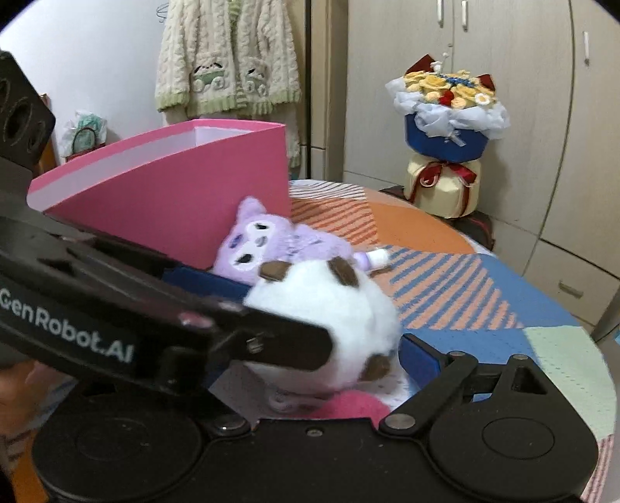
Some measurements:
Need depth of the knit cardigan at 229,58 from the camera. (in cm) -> Depth: 78.2 centimetres.
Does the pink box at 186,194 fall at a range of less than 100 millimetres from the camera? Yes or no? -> no
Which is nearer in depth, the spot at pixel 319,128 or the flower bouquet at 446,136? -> The flower bouquet at 446,136, it seems.
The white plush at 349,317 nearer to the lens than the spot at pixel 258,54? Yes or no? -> yes
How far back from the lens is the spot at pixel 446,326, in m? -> The spot at pixel 446,326 sits about 0.203 metres away.
